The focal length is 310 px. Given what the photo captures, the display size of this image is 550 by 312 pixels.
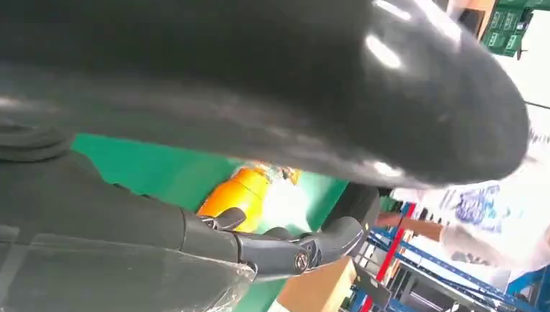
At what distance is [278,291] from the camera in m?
0.853

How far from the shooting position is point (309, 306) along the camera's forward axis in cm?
83.2

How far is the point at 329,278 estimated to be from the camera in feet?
2.795

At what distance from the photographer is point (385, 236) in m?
2.733

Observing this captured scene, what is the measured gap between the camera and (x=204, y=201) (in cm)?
41.4

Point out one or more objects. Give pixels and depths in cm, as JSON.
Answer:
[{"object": "orange bottle", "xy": [240, 193], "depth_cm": 41.3}]

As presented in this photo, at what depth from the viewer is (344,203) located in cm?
94.9

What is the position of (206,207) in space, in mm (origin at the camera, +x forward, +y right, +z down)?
(407, -89, 67)

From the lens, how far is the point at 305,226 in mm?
809

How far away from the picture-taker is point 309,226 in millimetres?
840
